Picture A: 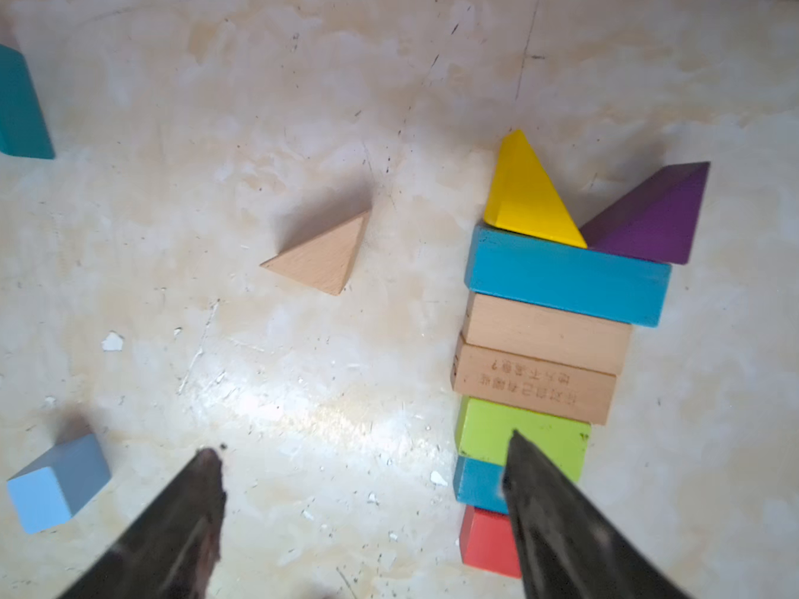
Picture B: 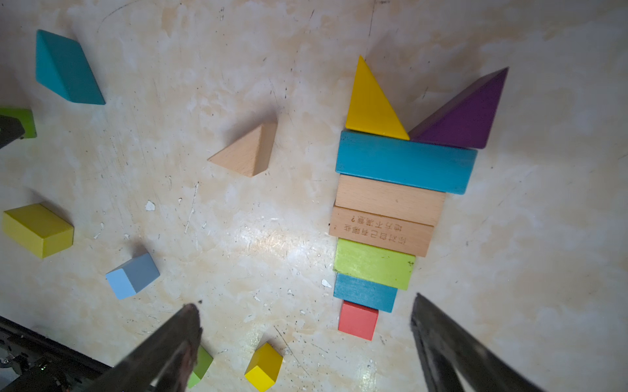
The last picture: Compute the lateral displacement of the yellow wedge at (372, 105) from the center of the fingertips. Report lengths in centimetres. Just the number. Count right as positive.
4.0
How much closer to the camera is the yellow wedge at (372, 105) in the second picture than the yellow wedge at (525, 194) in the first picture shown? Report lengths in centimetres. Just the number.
3.7
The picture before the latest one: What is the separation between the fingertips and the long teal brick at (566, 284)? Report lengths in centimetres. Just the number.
13.8
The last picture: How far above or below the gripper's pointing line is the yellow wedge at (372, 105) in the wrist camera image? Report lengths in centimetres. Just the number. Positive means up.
7.0
